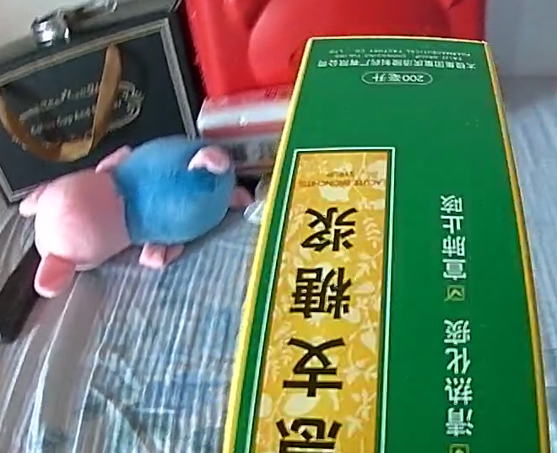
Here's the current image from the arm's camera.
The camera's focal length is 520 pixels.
Query: Please tell me the depth of pixel (62, 130) as seen from the camera. Answer in cm.
Result: 59.2 cm
Query: Now find how far pixel (410, 74) is from pixel (470, 26). Answer in cm.
Result: 41.4 cm
Query: What distance separates the long green medicine box seen at (386, 360) from the camera? Answer in cm.
Result: 8.9 cm
